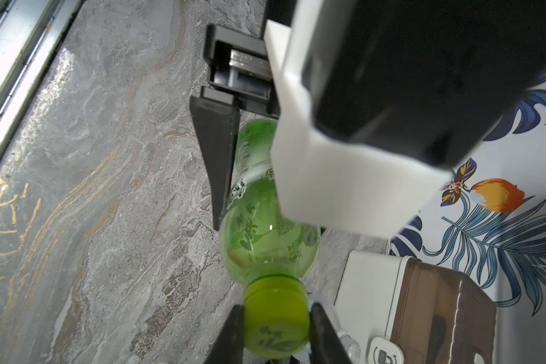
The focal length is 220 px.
Give me the range from the camera to the green bottle at (256, 231). Answer in cm. Just the number. -> 10
What distance separates the green bottle at (256, 231) from the yellow-green cap at (276, 329) in cm? Just the number. -> 4
i need the depth for the yellow-green cap at (276, 329)
Answer in cm. Just the number. -> 8
